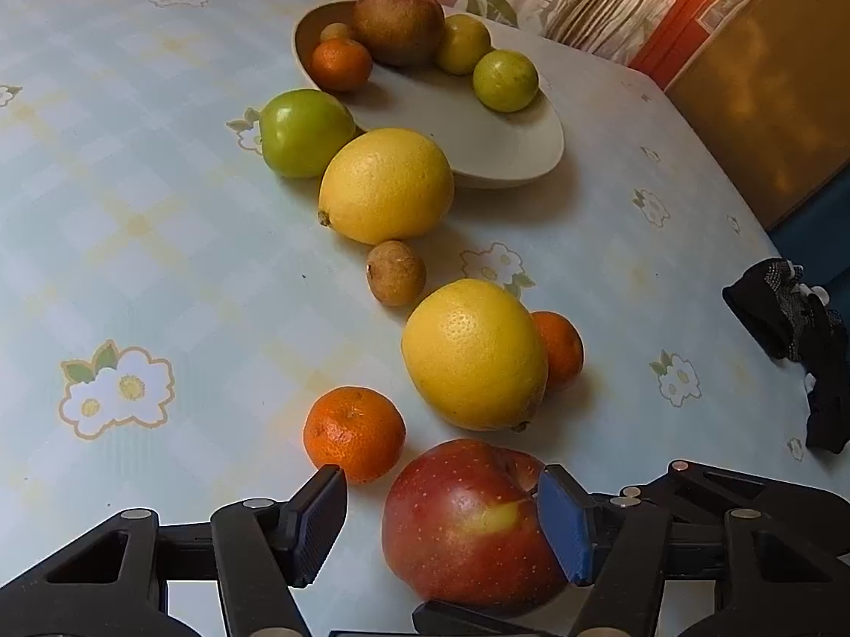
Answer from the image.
- What is the Euclidean distance between the green fruit located at x=307, y=126 and the red apple located at x=460, y=536? Measure in centimetres. Answer in a sentence.
- The straight-line distance between the green fruit located at x=307, y=126 and the red apple located at x=460, y=536 is 18.9 cm.
- What depth does the camera see the green fruit located at x=307, y=126 at? Measure in centimetres. Answer in a sentence.
- The green fruit located at x=307, y=126 sits 24.0 cm from the camera.
- Calculate the distance from the small brown fruit located at x=394, y=267 to the beige oval plate located at x=493, y=150. Measure in centimetres. Answer in a sentence.
- A straight line from the small brown fruit located at x=394, y=267 to the beige oval plate located at x=493, y=150 would be 16.2 cm long.
- Is it the beige oval plate located at x=493, y=150 or the small brown fruit located at x=394, y=267 that's closer to the camera? Answer in a sentence.
- Measured from the camera, the closer of the beige oval plate located at x=493, y=150 and the small brown fruit located at x=394, y=267 is the small brown fruit.
- depth of the red apple located at x=460, y=536
Measure in centimetres. Answer in a sentence.
- The red apple located at x=460, y=536 lies at roughly 16.1 cm from the camera.
- To grasp the small brown fruit located at x=394, y=267, what opening width is needed? Measure in centimetres. Answer in a sentence.
- A gripper closing on the small brown fruit located at x=394, y=267 needs an opening of about 2.6 cm.
